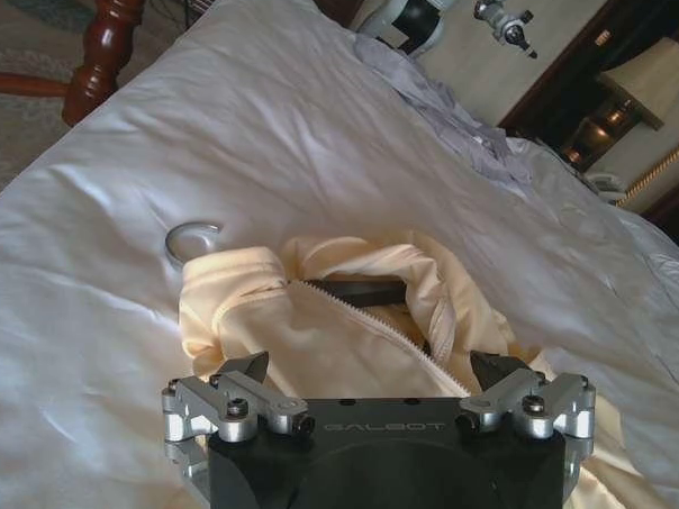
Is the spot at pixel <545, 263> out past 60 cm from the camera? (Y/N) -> Y
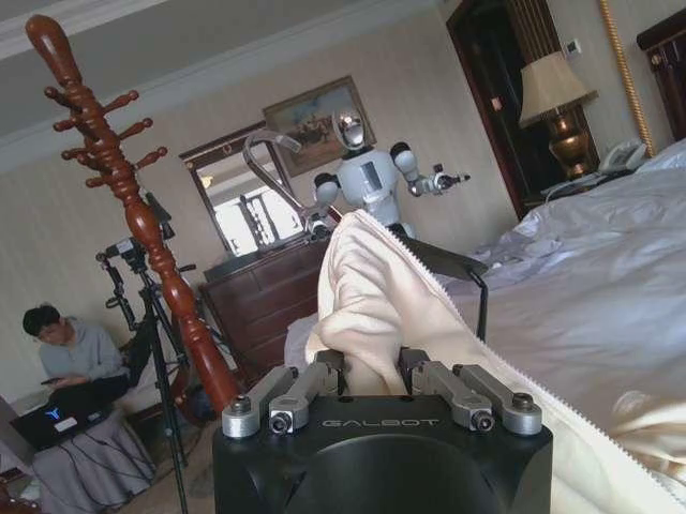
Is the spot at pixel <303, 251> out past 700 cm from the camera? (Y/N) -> N
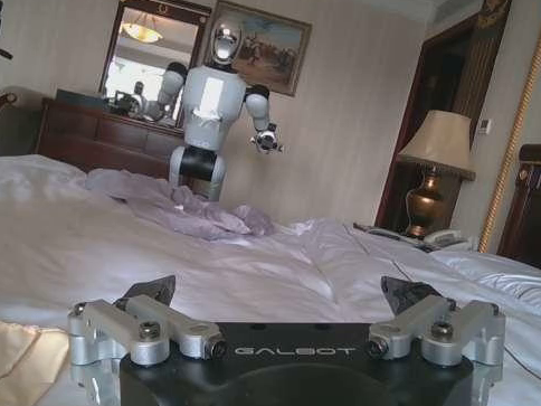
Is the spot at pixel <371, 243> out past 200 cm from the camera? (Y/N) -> N
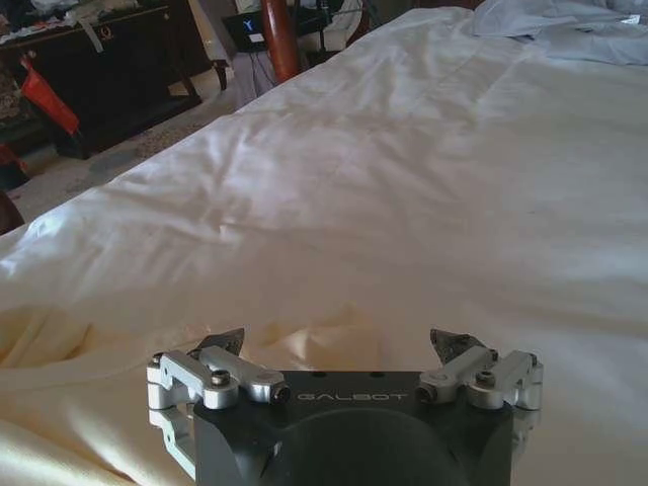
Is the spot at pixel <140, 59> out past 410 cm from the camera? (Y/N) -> N
